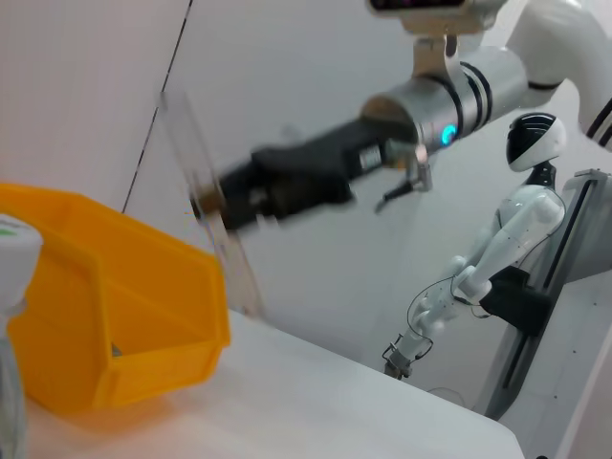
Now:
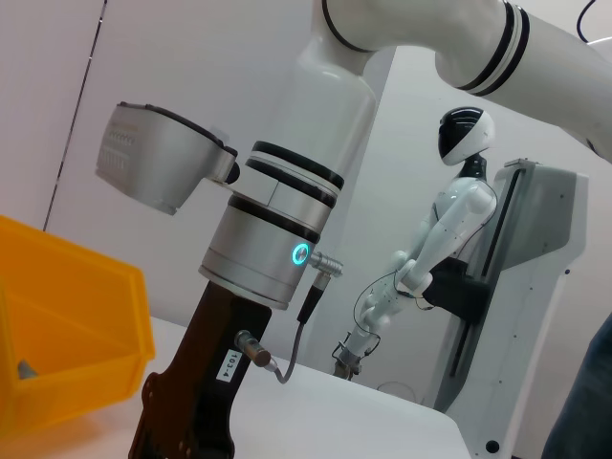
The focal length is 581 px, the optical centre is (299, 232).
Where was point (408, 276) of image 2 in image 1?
[466, 283]
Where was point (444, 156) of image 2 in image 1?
[511, 162]
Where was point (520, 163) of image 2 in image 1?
[592, 174]
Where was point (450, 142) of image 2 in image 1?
[519, 147]
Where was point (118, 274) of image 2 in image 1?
[199, 264]
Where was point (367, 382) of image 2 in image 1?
[419, 385]
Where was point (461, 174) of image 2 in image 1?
[528, 181]
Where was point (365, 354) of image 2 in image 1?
[416, 358]
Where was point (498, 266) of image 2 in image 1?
[561, 278]
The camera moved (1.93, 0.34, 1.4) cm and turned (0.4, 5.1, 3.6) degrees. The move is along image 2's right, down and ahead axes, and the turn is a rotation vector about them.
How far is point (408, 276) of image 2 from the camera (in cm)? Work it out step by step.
Match in image 1: (466, 283)
Lens distortion: small
With the camera's turn undone = (466, 283) rotated by (-0.4, -5.1, -3.6) degrees = (414, 277)
Disparity in x = 414 - 408 = 6 px, too small to triangulate
Estimated depth ≈ 185.9 cm
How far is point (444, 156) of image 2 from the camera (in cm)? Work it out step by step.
Match in image 1: (511, 162)
Lens distortion: small
With the camera's turn undone = (511, 162) rotated by (-0.4, -5.1, -3.6) degrees = (449, 157)
Disparity in x = 449 - 444 = 5 px, too small to triangulate
Estimated depth ≈ 203.6 cm
